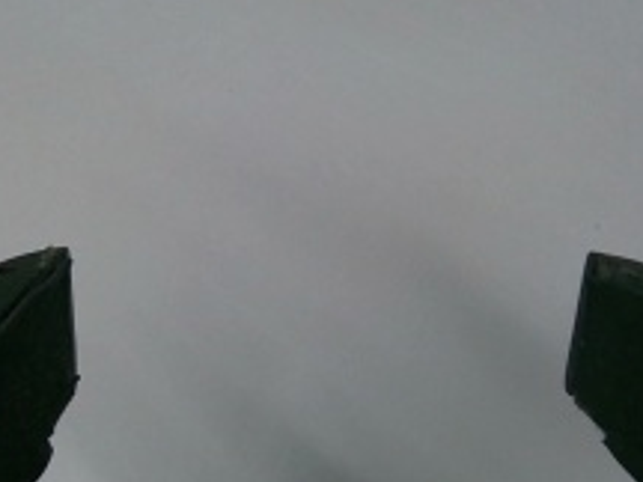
Distance of the spot at (617, 60) from camera < 48 cm?
Yes
Which is further into the scene, the spot at (40, 319) or the spot at (349, 37)?
It's the spot at (349, 37).
Please determine how far apart the spot at (58, 52) and the spot at (617, 60) are. (Unit: centimetres)
It's about 20.4 cm.
how far away is the spot at (58, 52) from the camera in this shot
(Unit: centimetres)
Its depth is about 24.3 cm.
